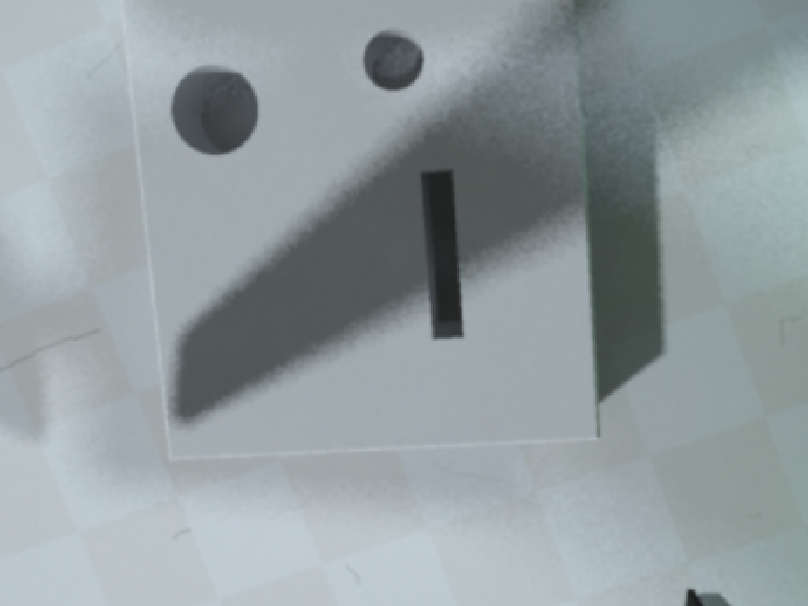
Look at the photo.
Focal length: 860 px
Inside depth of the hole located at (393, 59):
0.01 meters
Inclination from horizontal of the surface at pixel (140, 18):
0°
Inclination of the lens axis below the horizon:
81°
